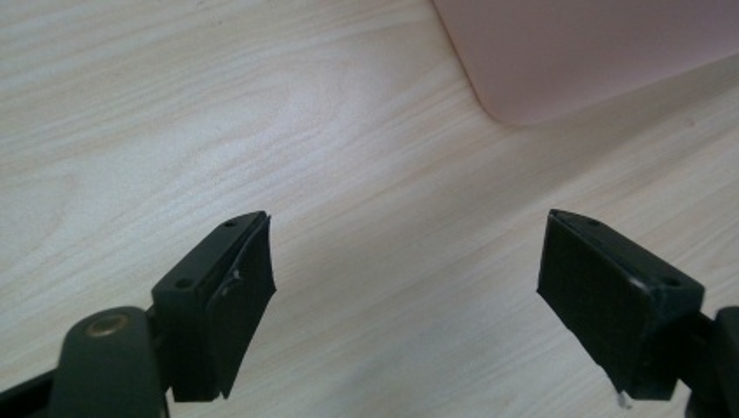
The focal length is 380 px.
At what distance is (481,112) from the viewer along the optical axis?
0.615 feet

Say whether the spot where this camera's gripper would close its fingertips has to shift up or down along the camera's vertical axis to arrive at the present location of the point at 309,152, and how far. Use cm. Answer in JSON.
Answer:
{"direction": "up", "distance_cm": 3.3}

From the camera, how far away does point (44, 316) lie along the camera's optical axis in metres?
0.151

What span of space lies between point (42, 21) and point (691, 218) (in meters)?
0.329

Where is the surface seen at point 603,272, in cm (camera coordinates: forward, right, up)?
(7.6, 4.7, -1.3)

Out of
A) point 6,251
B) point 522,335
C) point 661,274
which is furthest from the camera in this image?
point 522,335

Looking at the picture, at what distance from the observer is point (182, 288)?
6.7cm

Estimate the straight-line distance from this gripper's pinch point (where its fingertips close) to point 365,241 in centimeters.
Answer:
6.4

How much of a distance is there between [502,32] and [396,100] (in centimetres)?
5.4

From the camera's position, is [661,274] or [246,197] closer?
[661,274]

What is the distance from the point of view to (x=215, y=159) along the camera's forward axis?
0.164 m

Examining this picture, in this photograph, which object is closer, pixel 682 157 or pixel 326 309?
pixel 326 309

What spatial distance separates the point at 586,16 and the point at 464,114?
0.079 m

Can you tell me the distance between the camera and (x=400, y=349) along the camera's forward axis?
7.09 inches

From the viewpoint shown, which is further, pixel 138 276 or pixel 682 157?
pixel 682 157

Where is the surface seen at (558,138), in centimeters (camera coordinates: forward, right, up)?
(19.6, 9.8, 3.7)

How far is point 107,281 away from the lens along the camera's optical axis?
0.510 feet

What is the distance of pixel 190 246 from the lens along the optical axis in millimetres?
162

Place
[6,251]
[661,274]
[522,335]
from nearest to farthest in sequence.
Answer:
[661,274] < [6,251] < [522,335]

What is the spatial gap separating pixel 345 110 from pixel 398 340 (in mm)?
111

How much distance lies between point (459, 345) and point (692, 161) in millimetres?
170

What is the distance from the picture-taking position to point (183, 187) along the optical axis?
0.528 feet

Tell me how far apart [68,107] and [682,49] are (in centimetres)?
21.2

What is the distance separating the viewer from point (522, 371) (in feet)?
0.631

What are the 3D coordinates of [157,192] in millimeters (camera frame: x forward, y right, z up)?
(159, -90, 7)

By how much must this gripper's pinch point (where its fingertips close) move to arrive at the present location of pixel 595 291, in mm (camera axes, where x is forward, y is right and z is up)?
(-35, 37, -10)

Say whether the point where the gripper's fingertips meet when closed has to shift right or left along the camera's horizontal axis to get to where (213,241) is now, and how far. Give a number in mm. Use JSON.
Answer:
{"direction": "left", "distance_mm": 43}
